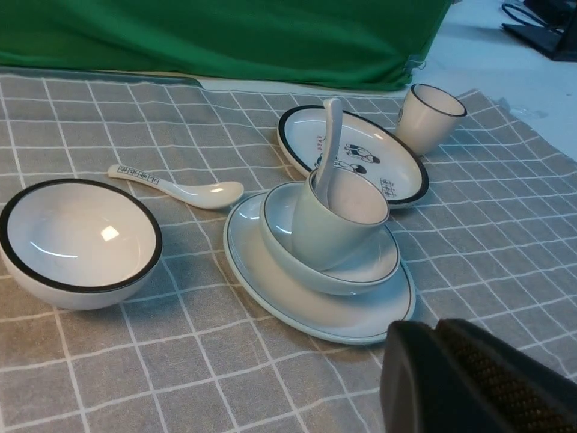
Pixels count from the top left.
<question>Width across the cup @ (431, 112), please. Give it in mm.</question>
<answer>72 mm</answer>
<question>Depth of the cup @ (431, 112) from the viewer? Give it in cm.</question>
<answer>67.3 cm</answer>
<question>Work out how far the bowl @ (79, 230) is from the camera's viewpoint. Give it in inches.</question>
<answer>16.4 in</answer>
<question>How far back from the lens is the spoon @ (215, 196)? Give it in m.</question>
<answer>0.516 m</answer>
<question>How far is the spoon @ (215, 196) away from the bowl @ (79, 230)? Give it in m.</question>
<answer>0.147 m</answer>
